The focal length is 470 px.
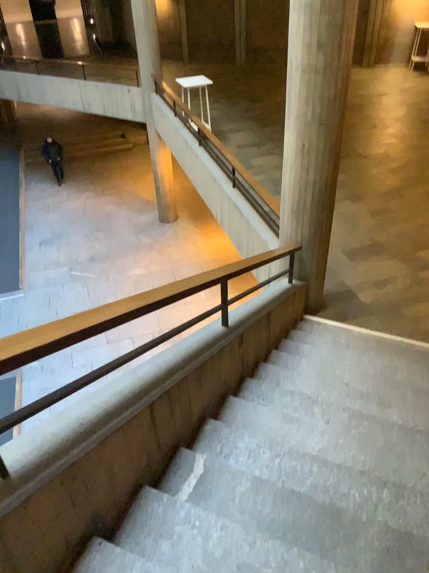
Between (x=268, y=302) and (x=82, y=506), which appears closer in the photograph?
(x=82, y=506)

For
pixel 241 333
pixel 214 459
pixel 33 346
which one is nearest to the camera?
pixel 33 346

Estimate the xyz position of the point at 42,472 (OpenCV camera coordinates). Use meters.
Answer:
(-0.52, 0.59, 1.45)

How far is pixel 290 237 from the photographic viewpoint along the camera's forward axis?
4762 millimetres

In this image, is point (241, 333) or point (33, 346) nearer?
point (33, 346)

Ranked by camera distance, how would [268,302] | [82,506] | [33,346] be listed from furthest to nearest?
[268,302], [82,506], [33,346]

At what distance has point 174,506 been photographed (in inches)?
79.3

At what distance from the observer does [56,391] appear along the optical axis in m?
1.64

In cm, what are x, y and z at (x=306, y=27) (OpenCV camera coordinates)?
(73, -199, 374)

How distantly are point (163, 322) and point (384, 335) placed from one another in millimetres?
3239

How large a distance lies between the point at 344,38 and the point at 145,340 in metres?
3.05

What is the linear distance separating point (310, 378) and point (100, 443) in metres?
2.17

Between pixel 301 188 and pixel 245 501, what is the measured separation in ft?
10.4

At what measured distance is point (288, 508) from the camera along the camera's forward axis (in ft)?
6.90

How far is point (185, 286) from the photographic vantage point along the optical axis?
7.79 feet

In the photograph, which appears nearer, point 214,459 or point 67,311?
point 67,311

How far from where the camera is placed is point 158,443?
7.32 feet

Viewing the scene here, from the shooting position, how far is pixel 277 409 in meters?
2.98

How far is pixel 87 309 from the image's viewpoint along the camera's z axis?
5.56ft

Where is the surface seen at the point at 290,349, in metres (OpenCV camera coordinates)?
(0.68, 0.60, 4.16)

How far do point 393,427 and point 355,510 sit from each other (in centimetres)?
95

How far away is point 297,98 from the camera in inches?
161

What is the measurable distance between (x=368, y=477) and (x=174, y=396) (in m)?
1.09
